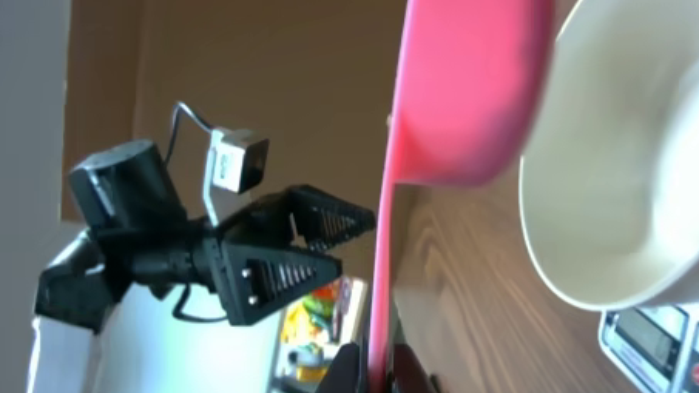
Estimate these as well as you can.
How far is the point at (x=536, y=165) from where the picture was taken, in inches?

approximately 11.4 inches

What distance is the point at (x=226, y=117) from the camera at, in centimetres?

approximately 101.7 centimetres

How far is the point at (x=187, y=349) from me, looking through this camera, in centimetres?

approximately 264.7 centimetres

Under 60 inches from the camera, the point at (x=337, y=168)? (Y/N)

Y

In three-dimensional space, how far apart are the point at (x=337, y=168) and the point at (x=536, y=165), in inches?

approximately 30.4 inches

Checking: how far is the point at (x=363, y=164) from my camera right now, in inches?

approximately 41.1 inches

